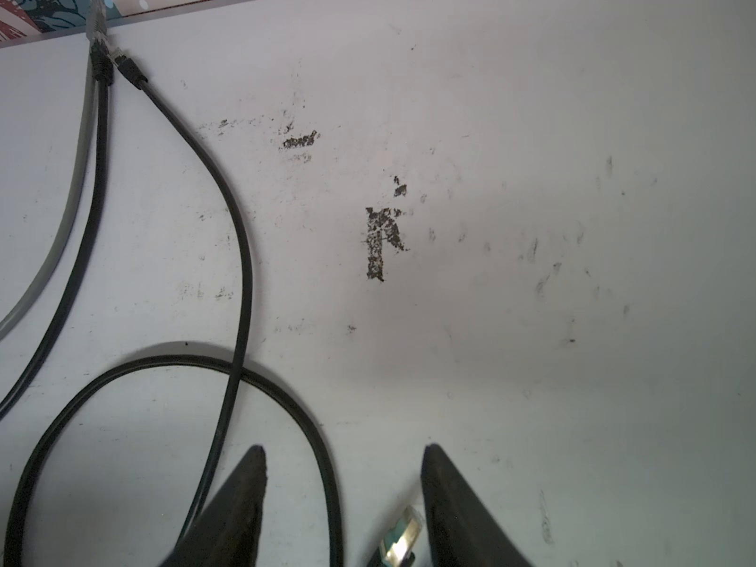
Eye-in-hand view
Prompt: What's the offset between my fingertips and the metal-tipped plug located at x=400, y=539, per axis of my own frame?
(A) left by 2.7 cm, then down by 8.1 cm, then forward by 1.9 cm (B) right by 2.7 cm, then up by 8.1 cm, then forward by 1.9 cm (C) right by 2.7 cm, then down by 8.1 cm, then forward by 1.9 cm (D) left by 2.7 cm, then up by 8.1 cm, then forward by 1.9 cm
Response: C

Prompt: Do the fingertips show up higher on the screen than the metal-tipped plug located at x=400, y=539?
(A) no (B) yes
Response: B

